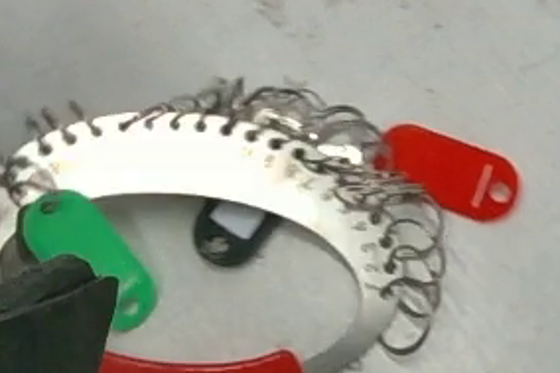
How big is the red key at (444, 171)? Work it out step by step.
True size ≈ 4.4 cm
Edges: (389, 152), (516, 196)
Apparent size = √((516 − 389)² + (196 − 152)²) = 134 px
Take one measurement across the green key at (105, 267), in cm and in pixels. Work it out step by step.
True size ≈ 4.9 cm
Edges: (34, 203), (151, 308)
Apparent size = √((151 − 34)² + (308 − 203)²) = 157 px
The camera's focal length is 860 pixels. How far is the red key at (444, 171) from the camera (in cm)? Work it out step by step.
Depth = focal length × true size / apparent size = 860 × 4.4 / 134 = 28.2 cm
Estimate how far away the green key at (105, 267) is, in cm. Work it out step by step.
Depth = focal length × true size / apparent size = 860 × 4.9 / 157 = 26.8 cm
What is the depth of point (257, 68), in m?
0.297
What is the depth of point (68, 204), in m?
0.266
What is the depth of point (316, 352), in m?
0.264
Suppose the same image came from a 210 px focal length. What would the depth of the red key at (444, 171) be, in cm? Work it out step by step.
Depth = focal length × true size / apparent size = 210 × 4.4 / 134 = 6.9 cm
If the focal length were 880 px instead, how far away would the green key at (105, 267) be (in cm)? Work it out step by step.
Depth = focal length × true size / apparent size = 880 × 4.9 / 157 = 27.5 cm
